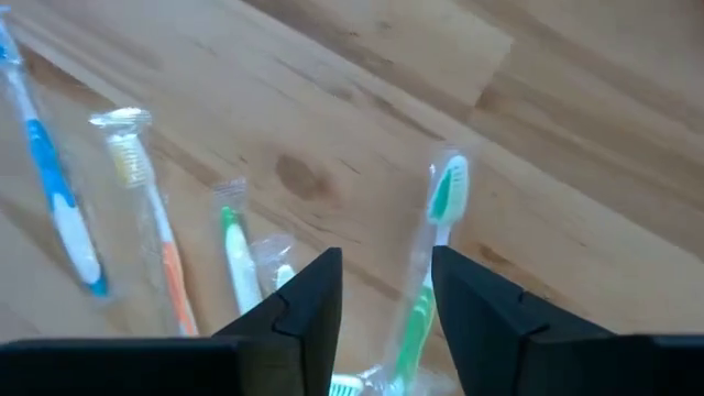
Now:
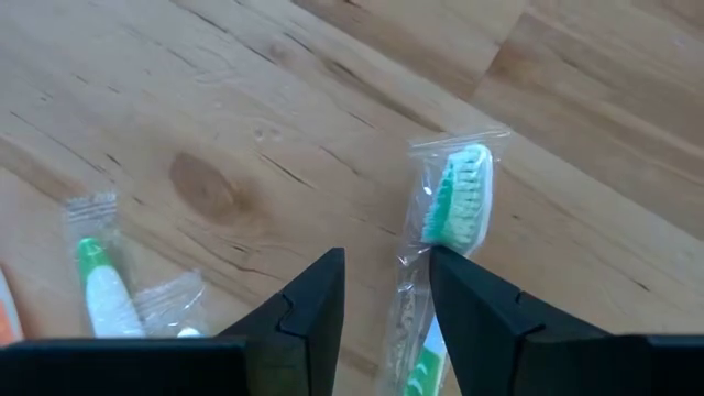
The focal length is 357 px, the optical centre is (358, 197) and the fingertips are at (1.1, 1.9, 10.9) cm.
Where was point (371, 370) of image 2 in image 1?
[394, 295]
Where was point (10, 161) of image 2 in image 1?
[180, 160]
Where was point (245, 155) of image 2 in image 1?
[323, 156]
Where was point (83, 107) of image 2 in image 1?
[224, 126]
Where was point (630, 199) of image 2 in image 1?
[569, 185]
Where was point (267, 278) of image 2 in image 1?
[333, 236]
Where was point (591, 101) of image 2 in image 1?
[541, 124]
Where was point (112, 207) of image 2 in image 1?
[240, 189]
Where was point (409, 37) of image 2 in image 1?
[427, 85]
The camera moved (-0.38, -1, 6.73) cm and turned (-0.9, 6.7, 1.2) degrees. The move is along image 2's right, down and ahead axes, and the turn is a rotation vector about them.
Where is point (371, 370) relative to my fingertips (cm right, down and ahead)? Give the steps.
Match in image 1: (394, 295)
Lens distortion: small
Corrected for the turn = (394, 295) rotated by (0.9, -6.7, -1.2) degrees = (354, 288)
Parallax in y = 288 - 370 = -82 px
Pixels from centre = 288 - 197 = 91 px
Depth = (focal length * move down - pixels from centre * move ahead) / parallax = (357 * (-1) - 91 * 6.73) / (-82) = (-357 - 612.43) / (-82) = -969.43 / (-82) = 11.8 cm
Right of the camera = (x - centre x) * depth / focal length = (371 - 358) * 11.8 / 357 = 0.4 cm
Down from the camera = (y - centre y) * depth / focal length = (370 - 197) * 11.8 / 357 = 5.7 cm
From the fingertips = (right, down, depth) - fingertips = (0.4, 5.7, 11.8) - (1.1, 1.9, 10.9) = (-0.7, 3.8, 0.9) cm
If I closed now, would that point be between the fingertips? no
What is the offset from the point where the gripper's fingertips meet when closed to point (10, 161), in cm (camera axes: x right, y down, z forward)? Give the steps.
Match in image 1: (180, 160)
Lens distortion: small
Corrected for the turn = (180, 160) rotated by (0.9, -6.7, -1.2) degrees = (123, 156)
Parallax in x = 123 - 10 = 113 px
Pixels from centre = 123 - 358 = -235 px
Depth = (focal length * move right - pixels from centre * move ahead) / parallax = (357 * (-0.38) - (-235) * 6.73) / 113 = (-135.66 - (-1581.55)) / 113 = 1445.89 / 113 = 12.8 cm
Right of the camera: about -12.7 cm
Down from the camera: about -1.3 cm
From the fingertips = (right, down, depth) - fingertips = (-12.7, -1.3, 12.8) - (1.1, 1.9, 10.9) = (-13.8, -3.2, 1.9) cm
If I closed now, would that point be between the fingertips? no
